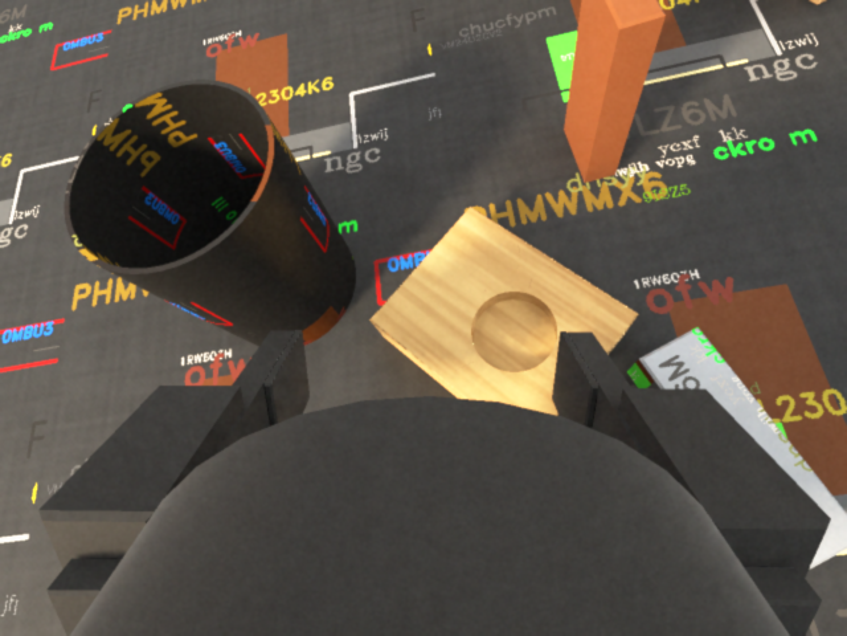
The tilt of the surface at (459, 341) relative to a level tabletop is 0°.
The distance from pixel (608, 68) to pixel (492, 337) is 3 inches.
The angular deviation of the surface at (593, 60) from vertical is 0°.
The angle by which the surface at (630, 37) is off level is 90°.
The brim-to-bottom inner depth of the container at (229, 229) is 3 inches.
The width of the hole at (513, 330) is 1 inch.
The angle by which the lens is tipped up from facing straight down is 22°.
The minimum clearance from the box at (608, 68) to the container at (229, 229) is 4 inches.
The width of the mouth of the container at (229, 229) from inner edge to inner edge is 2 inches.
